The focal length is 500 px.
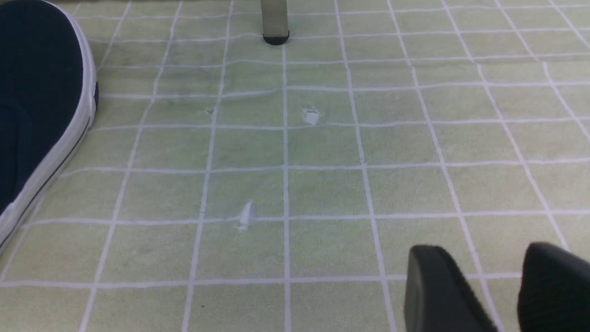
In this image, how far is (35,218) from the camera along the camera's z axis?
302 millimetres

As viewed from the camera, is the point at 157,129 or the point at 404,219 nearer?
the point at 404,219

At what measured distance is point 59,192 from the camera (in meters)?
0.317

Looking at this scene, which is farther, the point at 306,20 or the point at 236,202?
the point at 306,20

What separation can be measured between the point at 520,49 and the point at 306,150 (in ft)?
0.676

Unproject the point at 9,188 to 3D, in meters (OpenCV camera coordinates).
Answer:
(-0.162, 0.013, 0.283)

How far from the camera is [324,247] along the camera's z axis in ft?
0.897

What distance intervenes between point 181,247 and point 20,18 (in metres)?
0.212

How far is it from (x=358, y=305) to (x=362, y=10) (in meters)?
0.310

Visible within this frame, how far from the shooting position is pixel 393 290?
0.825ft

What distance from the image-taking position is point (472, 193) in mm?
297

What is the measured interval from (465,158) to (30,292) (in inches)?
10.27

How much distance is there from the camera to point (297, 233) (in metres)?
0.281

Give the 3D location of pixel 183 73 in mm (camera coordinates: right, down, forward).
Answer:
(-92, -76, 413)

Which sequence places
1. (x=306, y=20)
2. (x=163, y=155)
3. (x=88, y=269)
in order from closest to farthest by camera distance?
(x=88, y=269)
(x=163, y=155)
(x=306, y=20)

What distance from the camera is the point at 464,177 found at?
306 millimetres

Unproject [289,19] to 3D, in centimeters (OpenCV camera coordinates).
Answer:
(-0.5, -13.6, 46.8)

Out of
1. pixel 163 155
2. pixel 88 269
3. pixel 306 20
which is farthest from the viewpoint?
pixel 306 20

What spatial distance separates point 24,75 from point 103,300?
169mm

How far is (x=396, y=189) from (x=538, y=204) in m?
0.078

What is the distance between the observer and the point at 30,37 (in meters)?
0.347

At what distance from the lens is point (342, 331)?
0.778 feet

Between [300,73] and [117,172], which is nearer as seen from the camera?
[117,172]
